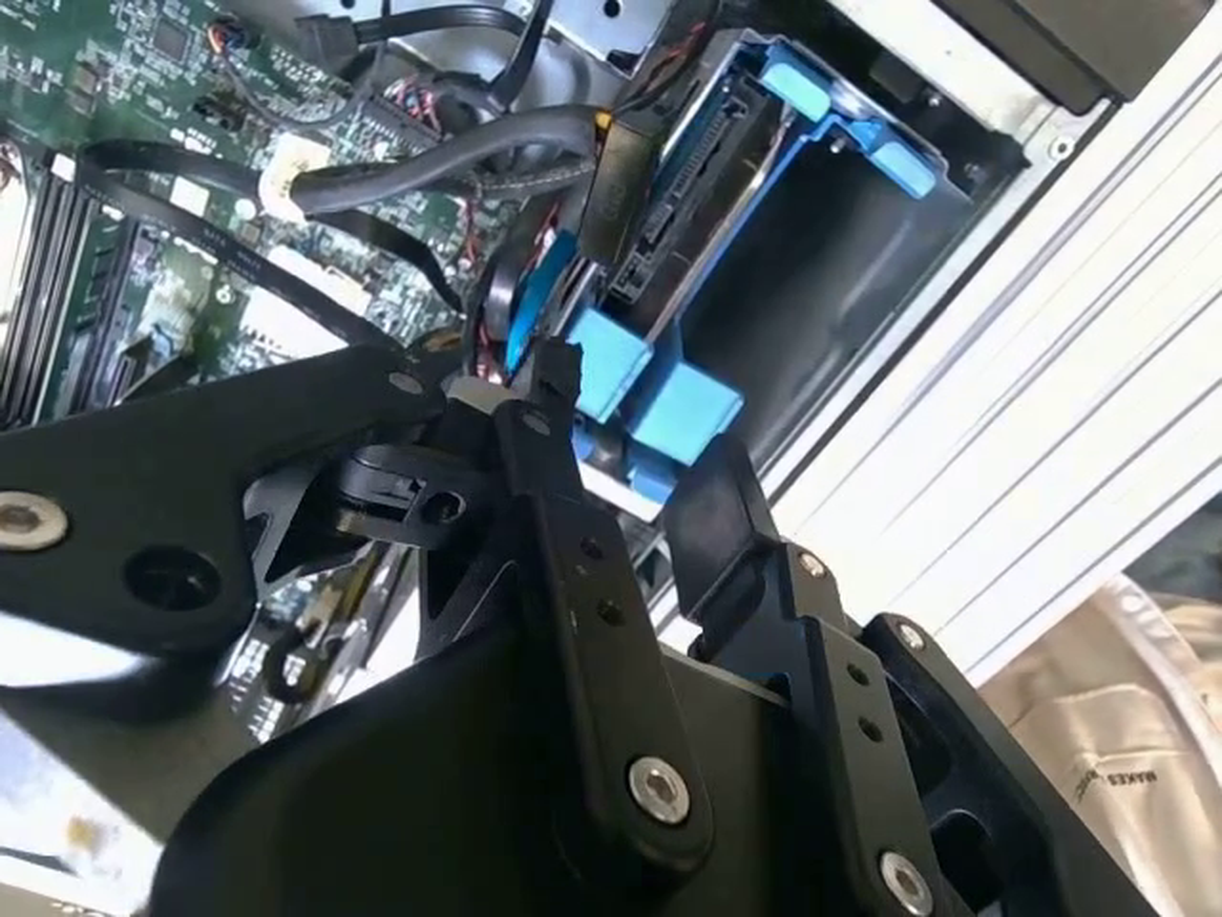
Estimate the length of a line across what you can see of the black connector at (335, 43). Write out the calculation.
Actual span ≈ 1.9 cm
Opposite edges: (300, 43), (358, 43)
Span in the image = 358 − 300 = 58 px
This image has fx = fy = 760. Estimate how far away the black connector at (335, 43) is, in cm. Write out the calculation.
Distance = focal length × actual span ÷ span in the image = 760 × 1.9 ÷ 58 = 24.9 cm
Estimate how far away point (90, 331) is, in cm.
32.6
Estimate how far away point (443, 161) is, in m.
0.132
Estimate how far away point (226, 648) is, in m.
0.062
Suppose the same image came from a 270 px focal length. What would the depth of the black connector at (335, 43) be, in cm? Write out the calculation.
Distance = focal length × actual span ÷ span in the image = 270 × 1.9 ÷ 58 = 8.8 cm
